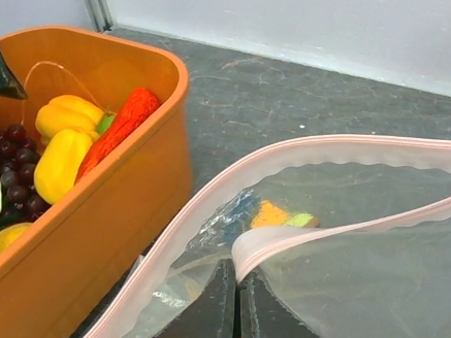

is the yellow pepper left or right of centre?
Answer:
left
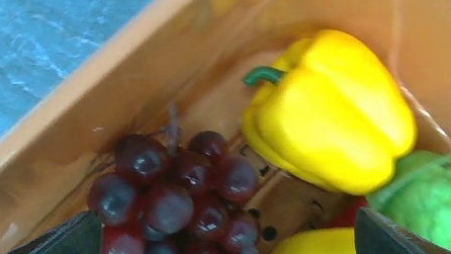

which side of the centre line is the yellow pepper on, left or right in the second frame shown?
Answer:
right
